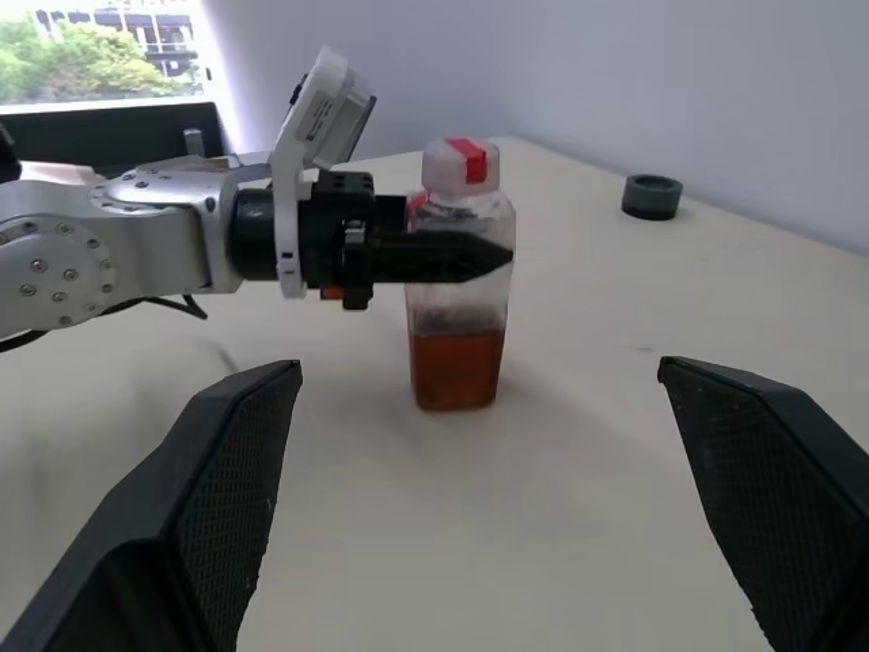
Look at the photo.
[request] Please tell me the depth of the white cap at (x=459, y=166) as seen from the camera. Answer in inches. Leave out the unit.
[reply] 11
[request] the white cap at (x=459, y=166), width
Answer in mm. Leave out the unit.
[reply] 40
